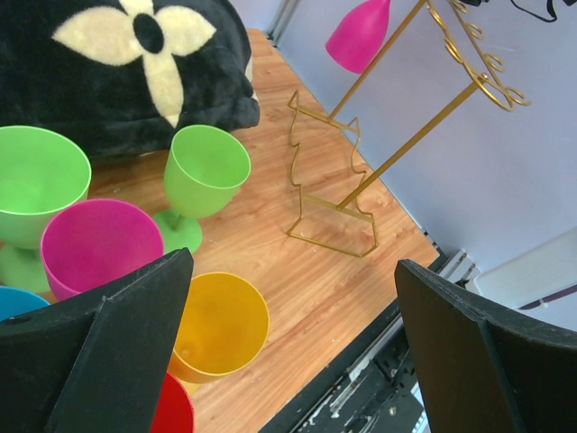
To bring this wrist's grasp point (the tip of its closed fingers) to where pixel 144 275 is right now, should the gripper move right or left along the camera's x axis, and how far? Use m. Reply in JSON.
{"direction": "left", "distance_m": 0.047}

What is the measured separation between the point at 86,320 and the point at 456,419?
9.6 centimetres

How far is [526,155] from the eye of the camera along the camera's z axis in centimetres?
66.1

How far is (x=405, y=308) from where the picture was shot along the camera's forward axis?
137 mm

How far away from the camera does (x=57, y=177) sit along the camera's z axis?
319mm

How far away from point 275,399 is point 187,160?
30.5 centimetres

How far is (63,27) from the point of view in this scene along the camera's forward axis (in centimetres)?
30.2

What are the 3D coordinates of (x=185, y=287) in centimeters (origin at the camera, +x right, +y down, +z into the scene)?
(-4.4, 2.8, 14.3)

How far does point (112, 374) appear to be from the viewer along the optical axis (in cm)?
8.7

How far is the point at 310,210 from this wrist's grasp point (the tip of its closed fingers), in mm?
485

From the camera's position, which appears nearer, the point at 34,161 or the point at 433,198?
the point at 34,161

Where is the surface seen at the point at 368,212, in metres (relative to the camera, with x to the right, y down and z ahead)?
(0.142, -0.014, 0.673)

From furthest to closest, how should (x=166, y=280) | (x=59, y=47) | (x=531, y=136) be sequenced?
1. (x=531, y=136)
2. (x=59, y=47)
3. (x=166, y=280)

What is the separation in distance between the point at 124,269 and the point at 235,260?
0.184 metres

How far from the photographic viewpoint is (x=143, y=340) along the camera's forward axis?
4.13 inches

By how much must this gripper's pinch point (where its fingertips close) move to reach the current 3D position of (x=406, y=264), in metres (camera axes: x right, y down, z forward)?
(0.045, -0.001, -0.011)

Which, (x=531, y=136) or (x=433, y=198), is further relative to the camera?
(x=433, y=198)

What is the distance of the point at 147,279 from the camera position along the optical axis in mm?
109

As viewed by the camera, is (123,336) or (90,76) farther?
(90,76)

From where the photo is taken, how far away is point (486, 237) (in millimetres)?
762

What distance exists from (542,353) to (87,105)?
1.283 ft

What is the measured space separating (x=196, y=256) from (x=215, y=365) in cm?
18.4

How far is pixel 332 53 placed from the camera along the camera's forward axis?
1.946 ft

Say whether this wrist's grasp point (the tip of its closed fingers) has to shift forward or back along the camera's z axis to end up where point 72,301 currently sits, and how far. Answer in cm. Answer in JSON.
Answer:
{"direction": "back", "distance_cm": 6.0}

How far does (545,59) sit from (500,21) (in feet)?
0.345

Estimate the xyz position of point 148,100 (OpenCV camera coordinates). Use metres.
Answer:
(-0.155, -0.127, 0.372)

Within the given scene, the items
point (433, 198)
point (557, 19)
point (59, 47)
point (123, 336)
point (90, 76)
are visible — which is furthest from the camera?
point (433, 198)
